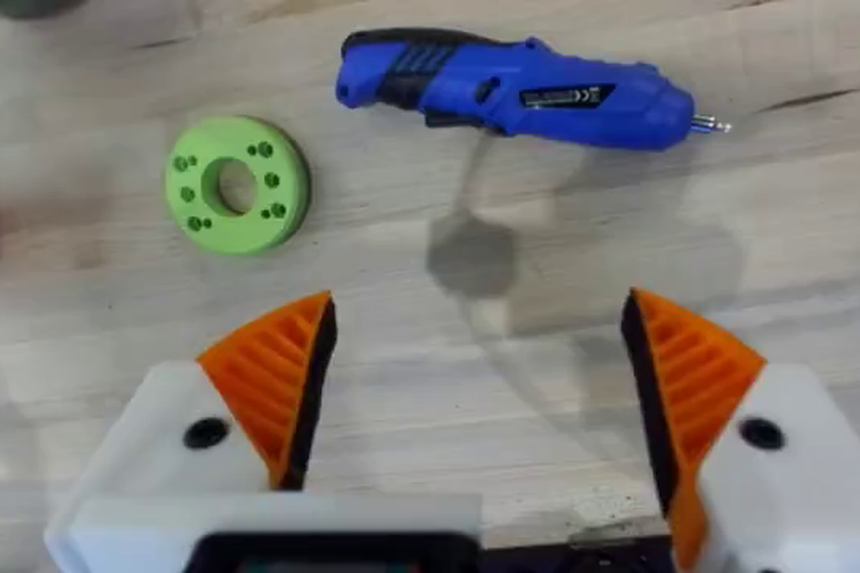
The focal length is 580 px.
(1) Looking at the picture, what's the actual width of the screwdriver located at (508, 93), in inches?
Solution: 2.0 in
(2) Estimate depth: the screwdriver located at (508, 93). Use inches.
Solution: 12.6 in
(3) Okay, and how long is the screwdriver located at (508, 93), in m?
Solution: 0.198 m
